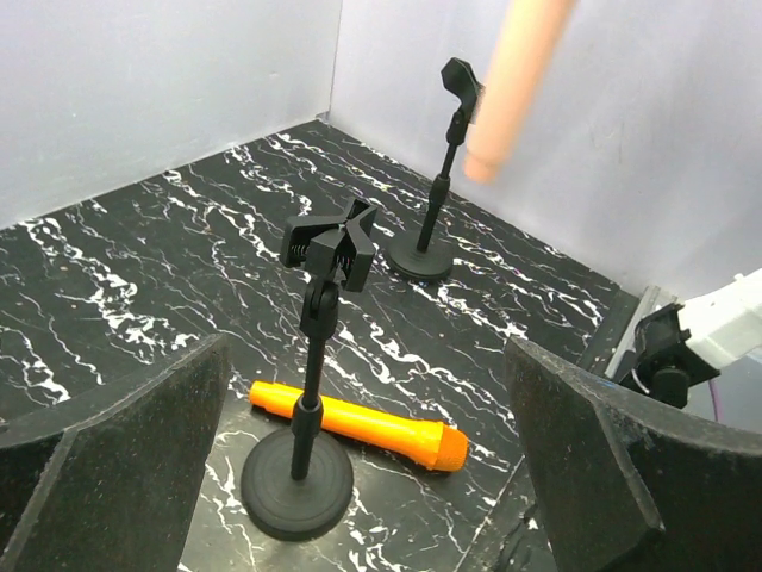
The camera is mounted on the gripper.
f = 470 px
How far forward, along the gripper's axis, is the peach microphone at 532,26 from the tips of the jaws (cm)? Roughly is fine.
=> 20
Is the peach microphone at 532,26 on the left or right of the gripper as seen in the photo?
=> right
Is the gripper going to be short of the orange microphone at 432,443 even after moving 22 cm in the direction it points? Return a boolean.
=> false
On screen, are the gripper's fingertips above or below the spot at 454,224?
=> below
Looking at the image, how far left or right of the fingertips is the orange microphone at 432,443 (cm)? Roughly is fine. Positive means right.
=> 6
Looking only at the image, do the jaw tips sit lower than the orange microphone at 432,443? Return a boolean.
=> false
